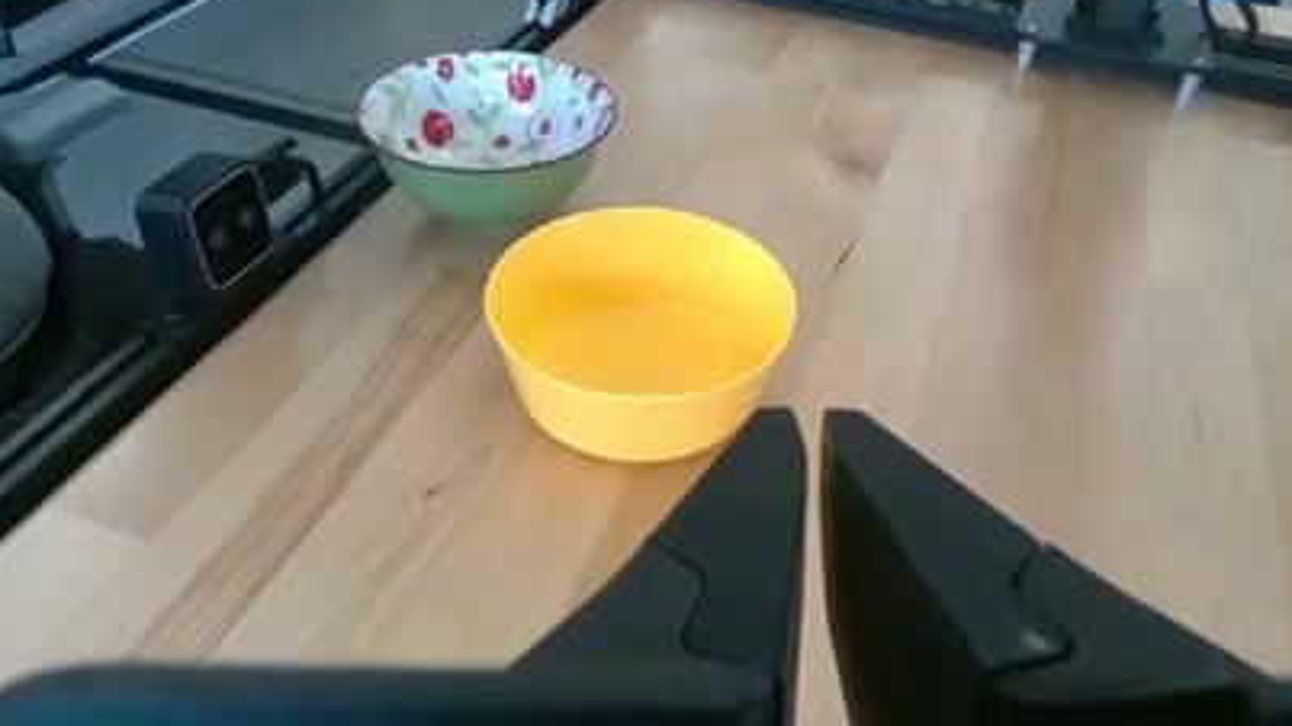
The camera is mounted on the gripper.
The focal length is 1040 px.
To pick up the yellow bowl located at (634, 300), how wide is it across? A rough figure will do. 102 millimeters.
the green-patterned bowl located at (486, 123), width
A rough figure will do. 95 millimeters.
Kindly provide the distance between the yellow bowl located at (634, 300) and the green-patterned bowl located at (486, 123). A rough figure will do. 110 millimeters.
